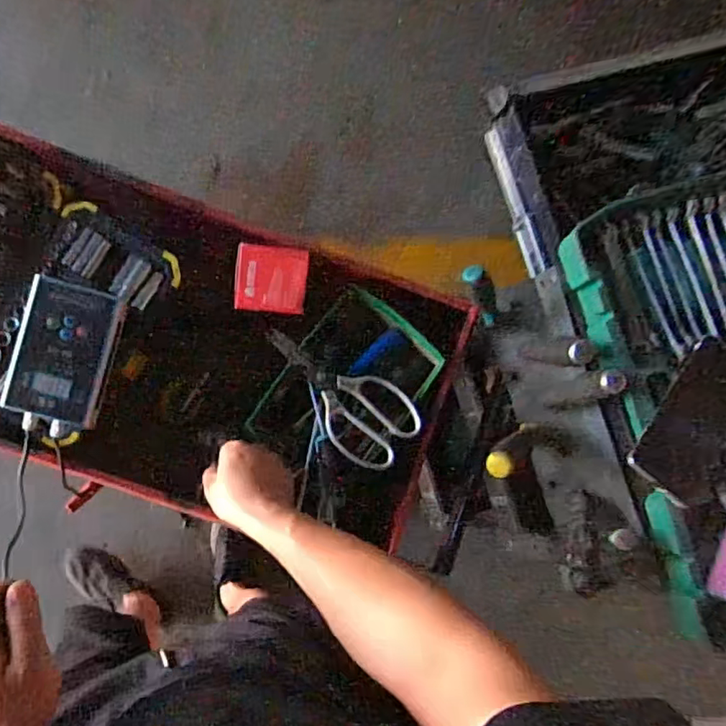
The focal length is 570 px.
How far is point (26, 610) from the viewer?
359 mm

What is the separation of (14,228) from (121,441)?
0.873 feet

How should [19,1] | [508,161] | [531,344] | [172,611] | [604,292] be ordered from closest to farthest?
[604,292]
[531,344]
[508,161]
[172,611]
[19,1]

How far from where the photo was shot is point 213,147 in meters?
1.436

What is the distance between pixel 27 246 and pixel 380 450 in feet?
1.494

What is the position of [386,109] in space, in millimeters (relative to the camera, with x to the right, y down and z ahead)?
(32, -525, 1302)

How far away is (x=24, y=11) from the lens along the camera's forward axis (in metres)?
1.316

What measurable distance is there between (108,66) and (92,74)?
0.044m

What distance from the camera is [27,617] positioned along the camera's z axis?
14.07 inches

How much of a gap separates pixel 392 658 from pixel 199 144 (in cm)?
135.0

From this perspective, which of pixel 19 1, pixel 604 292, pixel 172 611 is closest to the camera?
pixel 604 292

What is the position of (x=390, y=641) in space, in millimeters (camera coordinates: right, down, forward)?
(18, 205, 406)

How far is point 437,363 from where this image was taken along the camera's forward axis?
704 millimetres

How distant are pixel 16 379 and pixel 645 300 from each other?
65.3 cm

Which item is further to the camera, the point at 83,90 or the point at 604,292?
the point at 83,90

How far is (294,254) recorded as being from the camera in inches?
25.68

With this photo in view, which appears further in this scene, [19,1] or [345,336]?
[19,1]

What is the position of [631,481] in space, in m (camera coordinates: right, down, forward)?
(0.281, 0.133, 0.663)

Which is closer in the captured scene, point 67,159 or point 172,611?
point 67,159

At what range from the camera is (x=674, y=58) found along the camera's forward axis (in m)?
0.902

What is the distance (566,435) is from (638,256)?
0.198 metres

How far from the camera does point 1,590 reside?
0.360 metres

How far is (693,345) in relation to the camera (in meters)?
0.651
